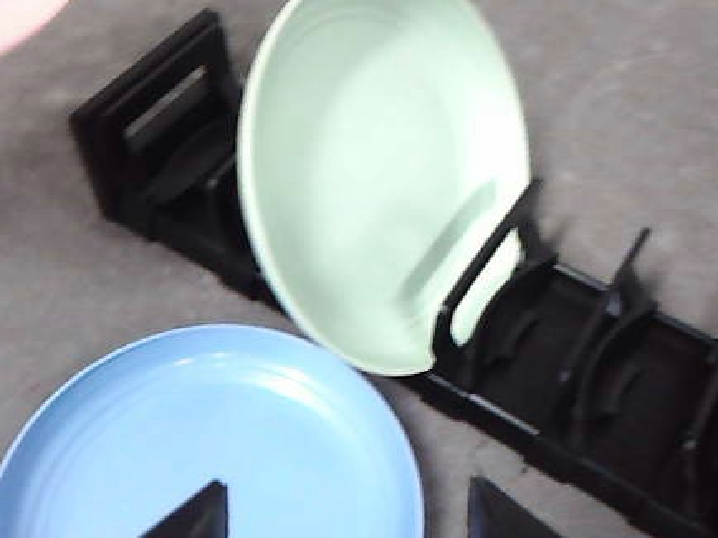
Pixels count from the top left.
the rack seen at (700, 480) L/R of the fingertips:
Right
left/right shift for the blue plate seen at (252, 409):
1.9 in left
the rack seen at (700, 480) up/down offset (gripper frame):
5.0 in down
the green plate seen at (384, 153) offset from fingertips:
0.8 in right, 0.5 in up and 11.8 in forward
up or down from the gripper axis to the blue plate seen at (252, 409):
Down
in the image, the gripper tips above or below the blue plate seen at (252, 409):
Below
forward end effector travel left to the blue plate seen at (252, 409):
9.7 in
